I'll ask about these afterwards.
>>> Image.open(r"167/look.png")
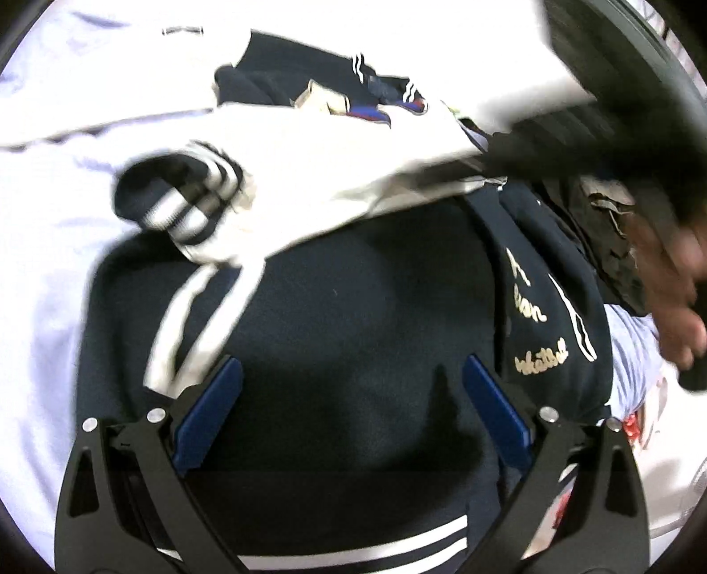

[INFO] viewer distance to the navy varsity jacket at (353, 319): 13.4 cm.
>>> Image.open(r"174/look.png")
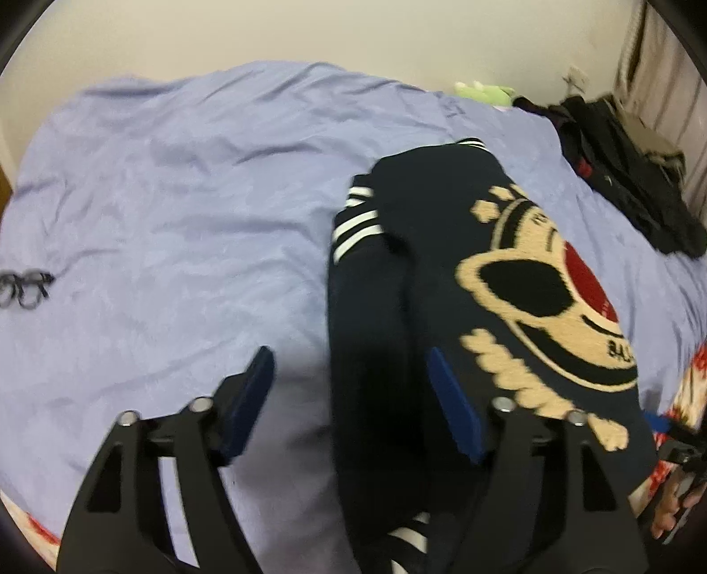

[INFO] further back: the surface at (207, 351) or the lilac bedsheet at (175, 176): The lilac bedsheet at (175, 176).
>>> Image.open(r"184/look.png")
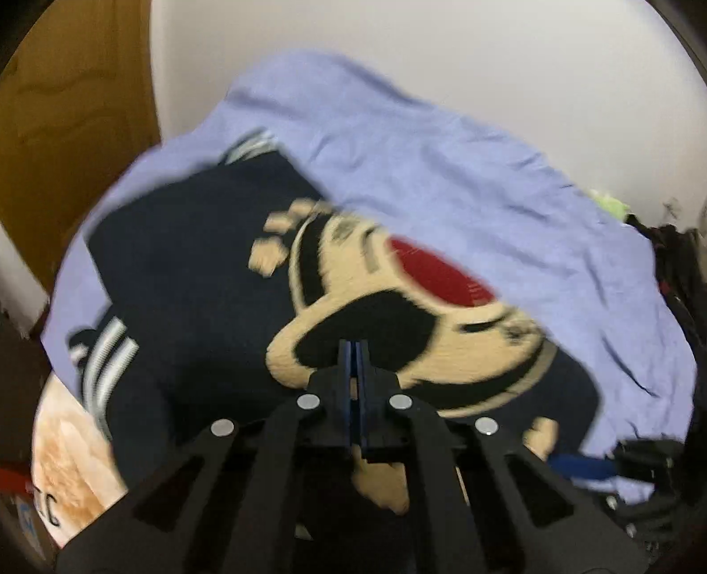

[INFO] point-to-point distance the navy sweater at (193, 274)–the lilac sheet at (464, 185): 39.7 cm.
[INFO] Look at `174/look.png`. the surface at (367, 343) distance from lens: 17.3 cm.
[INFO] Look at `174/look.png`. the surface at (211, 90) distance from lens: 31.5 cm.
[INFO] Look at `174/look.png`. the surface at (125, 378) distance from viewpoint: 16.5 cm.
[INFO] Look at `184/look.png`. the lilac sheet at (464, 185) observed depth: 38.8 cm.
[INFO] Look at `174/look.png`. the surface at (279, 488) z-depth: 14.3 cm.
